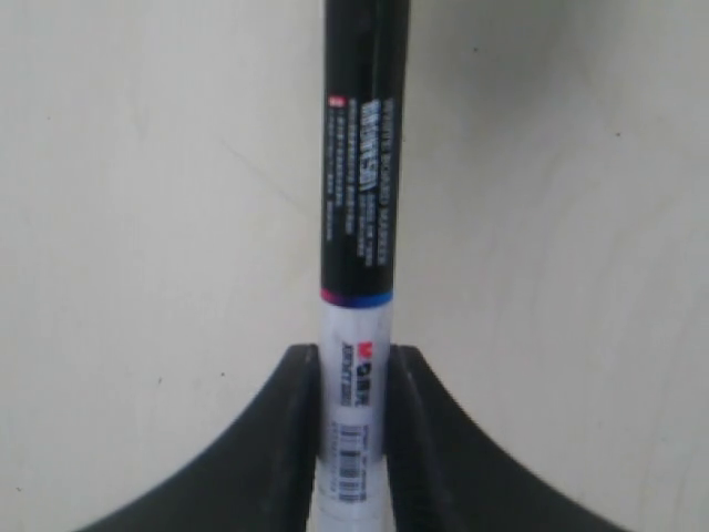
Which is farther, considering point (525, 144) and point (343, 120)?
point (525, 144)

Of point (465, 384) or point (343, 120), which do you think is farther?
point (465, 384)

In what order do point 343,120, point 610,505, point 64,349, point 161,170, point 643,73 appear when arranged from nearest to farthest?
point 343,120
point 643,73
point 610,505
point 161,170
point 64,349

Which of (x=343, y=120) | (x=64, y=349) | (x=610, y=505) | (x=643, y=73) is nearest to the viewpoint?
(x=343, y=120)

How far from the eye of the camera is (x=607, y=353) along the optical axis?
12.5cm

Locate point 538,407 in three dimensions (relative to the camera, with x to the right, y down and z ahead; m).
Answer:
(0.046, 0.041, 0.134)

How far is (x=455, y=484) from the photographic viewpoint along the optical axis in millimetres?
69

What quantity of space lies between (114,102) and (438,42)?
0.106 metres

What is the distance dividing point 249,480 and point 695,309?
9.8 centimetres

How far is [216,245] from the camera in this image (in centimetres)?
16.9

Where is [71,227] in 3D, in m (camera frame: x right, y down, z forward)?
(-0.100, -0.005, 0.196)

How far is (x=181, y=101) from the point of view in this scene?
0.534 ft

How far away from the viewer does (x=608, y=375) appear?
0.126 metres

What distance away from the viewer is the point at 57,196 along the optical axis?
0.640 feet

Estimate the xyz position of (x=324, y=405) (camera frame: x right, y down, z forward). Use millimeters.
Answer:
(-5, 31, 103)

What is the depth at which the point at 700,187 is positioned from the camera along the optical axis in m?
0.110

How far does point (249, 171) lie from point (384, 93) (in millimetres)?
79

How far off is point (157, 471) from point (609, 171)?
0.182 meters

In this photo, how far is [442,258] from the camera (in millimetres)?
137

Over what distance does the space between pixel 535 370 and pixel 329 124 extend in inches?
3.23

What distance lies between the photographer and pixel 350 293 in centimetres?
9.5

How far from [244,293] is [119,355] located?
6.5cm

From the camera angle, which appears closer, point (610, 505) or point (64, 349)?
point (610, 505)
